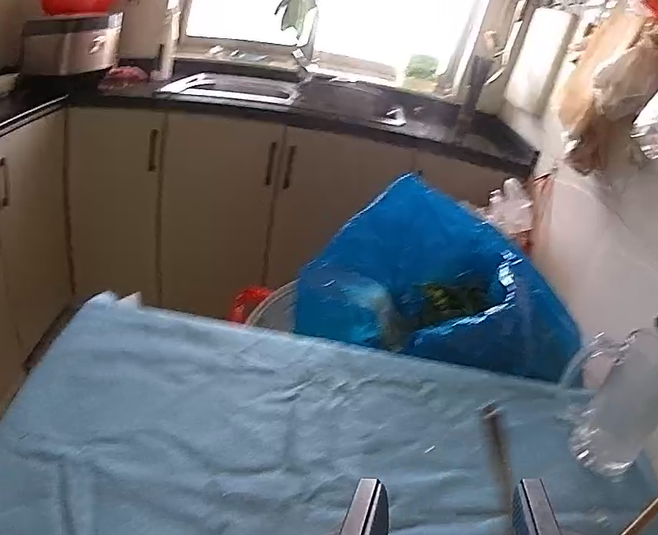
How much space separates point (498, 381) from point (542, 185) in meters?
0.859

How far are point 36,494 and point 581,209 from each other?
111.6cm

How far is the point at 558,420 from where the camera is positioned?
524 millimetres

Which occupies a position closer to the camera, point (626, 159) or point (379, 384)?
point (379, 384)

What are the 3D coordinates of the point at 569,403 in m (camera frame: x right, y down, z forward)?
(0.298, 0.165, 0.552)

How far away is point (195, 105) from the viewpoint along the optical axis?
1.375 meters

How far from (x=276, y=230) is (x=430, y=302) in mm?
779

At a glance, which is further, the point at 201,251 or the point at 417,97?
the point at 417,97

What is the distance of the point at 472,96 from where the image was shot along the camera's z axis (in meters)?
1.737

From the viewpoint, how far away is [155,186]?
149.2 cm

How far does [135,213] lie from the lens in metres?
1.539

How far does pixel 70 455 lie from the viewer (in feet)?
1.252

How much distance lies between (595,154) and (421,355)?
65.4 centimetres

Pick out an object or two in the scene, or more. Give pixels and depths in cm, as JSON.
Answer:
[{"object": "blue plastic bag", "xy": [432, 277], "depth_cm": 84.9}]

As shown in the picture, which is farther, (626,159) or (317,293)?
(626,159)

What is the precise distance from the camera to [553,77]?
1.312 meters

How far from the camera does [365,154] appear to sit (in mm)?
1417

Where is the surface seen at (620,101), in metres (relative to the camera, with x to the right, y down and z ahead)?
(0.508, -0.335, 0.776)
